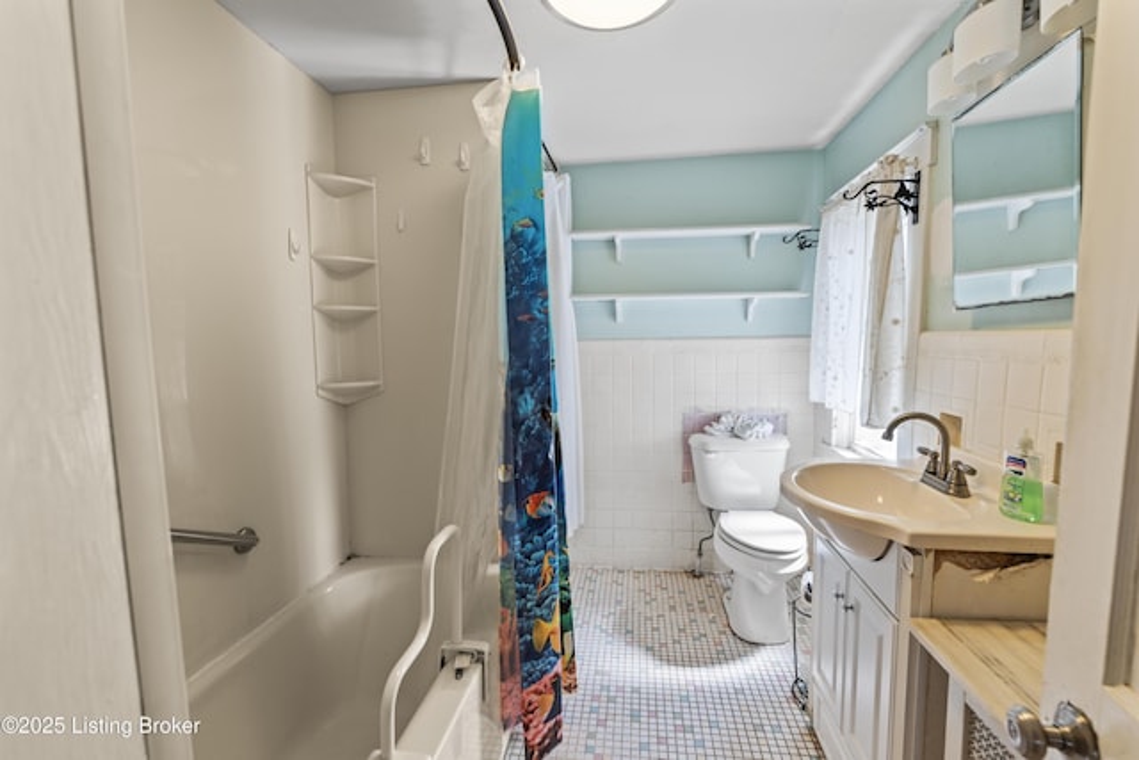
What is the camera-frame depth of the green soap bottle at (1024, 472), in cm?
114.1
